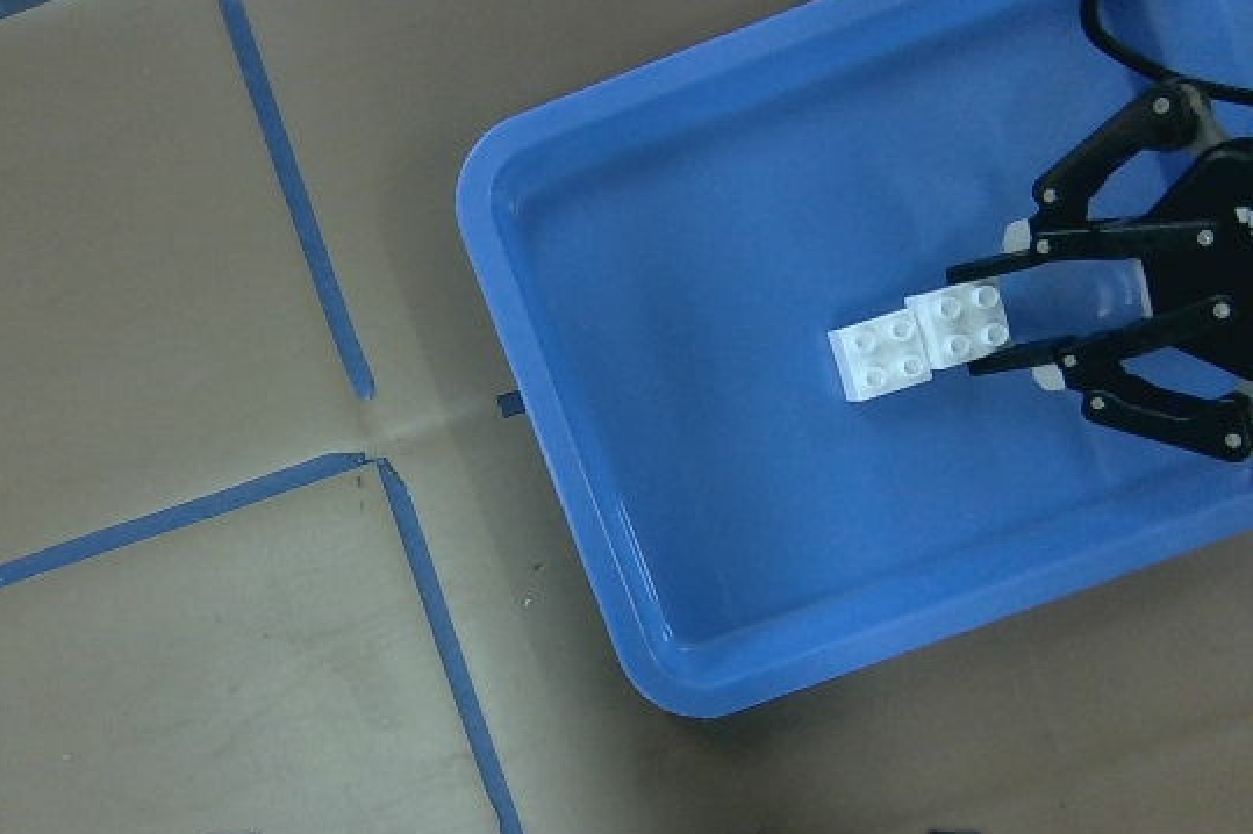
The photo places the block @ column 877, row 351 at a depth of 456 mm.
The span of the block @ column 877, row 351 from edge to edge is 36 mm.
